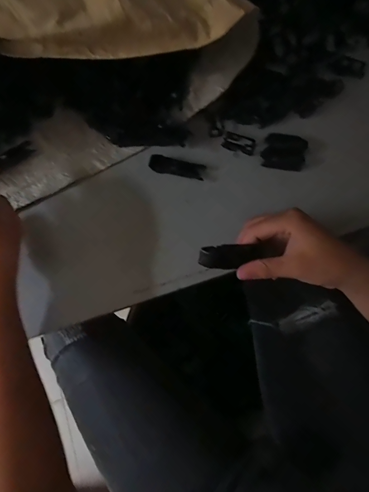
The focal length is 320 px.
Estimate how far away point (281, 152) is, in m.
0.384
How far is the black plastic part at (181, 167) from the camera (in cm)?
38.6
